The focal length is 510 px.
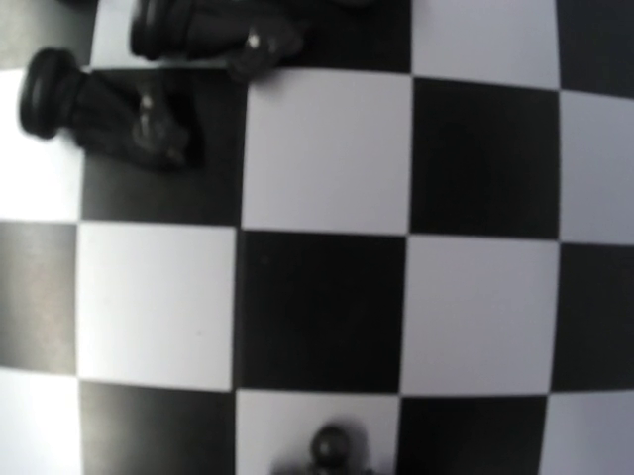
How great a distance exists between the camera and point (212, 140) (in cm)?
9.6

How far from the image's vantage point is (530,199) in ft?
0.32

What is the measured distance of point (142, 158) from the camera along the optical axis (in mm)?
89

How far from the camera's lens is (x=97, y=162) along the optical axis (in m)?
0.10

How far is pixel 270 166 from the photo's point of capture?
0.314 feet

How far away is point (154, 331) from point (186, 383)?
0.01 m

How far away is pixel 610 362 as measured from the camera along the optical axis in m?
0.10

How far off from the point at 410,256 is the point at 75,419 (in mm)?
76

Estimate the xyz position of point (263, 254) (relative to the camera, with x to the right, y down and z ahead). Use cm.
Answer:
(-0.9, 0.3, 9.6)

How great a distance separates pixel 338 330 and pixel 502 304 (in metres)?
0.03

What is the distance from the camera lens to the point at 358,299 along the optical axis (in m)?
0.10

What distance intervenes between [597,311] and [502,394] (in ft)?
0.09

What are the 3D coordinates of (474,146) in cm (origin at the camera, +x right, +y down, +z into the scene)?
(3.2, -1.8, 9.6)

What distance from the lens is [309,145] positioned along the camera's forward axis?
0.10 meters

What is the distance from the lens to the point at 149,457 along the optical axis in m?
0.10

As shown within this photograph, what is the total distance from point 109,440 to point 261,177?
62 millimetres

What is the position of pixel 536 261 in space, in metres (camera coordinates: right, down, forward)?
(0.045, 0.005, 0.097)
